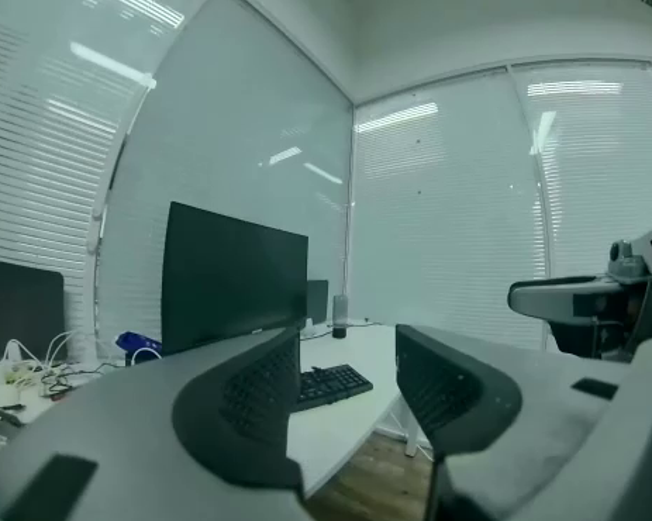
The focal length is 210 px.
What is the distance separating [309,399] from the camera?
0.487 metres

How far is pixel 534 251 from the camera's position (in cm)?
77.1

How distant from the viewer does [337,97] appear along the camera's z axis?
1.279 meters

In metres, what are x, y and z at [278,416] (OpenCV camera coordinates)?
(-0.022, 0.069, 0.086)

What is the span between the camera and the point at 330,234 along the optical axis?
1309 millimetres

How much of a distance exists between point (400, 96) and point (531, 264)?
55.89 inches

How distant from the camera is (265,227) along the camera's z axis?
29.64 inches

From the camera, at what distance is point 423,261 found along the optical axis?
113.7 cm

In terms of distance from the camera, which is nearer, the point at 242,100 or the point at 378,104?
the point at 242,100

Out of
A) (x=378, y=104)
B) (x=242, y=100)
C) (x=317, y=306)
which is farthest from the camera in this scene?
(x=378, y=104)

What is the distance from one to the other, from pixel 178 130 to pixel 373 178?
1.148 metres

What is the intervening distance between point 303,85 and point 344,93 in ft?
1.584

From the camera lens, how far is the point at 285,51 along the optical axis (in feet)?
2.874

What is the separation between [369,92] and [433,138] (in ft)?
2.464

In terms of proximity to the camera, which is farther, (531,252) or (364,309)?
(364,309)

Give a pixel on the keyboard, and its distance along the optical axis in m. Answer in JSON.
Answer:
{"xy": [330, 386], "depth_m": 0.547}

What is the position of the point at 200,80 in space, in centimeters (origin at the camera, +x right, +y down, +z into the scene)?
(-52.4, -67.5, 60.8)

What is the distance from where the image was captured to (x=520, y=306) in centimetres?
13.9
